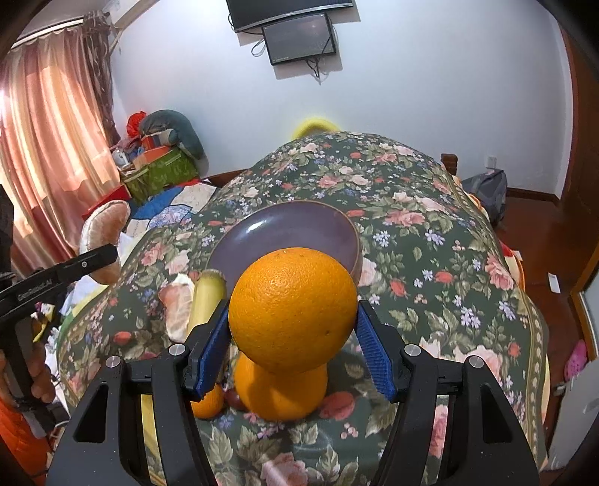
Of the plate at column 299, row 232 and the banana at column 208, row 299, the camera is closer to the banana.
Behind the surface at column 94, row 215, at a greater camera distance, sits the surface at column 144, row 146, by 118.8 cm.
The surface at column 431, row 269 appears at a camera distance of 23.3 cm.
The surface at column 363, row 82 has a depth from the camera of 105.6 cm.
